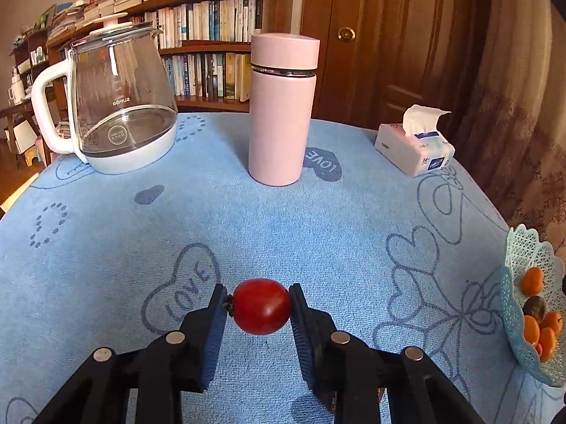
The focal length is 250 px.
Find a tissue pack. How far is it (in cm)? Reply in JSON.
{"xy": [415, 147], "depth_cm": 29.0}
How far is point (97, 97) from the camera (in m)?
0.223
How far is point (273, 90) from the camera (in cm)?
20.0
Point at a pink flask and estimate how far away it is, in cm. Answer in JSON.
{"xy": [282, 109], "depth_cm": 21.4}
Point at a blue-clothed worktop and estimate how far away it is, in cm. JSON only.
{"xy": [280, 236], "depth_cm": 22.4}
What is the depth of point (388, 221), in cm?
24.4
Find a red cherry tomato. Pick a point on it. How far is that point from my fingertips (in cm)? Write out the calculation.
Where the fingertips would meet: pixel (257, 291), depth ~ 13.1 cm
Red cherry tomato: pixel (261, 306), depth ~ 10.9 cm
Ahead = object depth - fingertip depth = 10.9 - 13.1 = -2.2 cm
Right of the fingertips ~ 0.2 cm
Down from the fingertips ~ 0.1 cm
Total distance = sqrt(ahead**2 + right**2 + down**2) = sqrt((-2.2)**2 + 0.2**2 + 0.1**2) = 2.2 cm
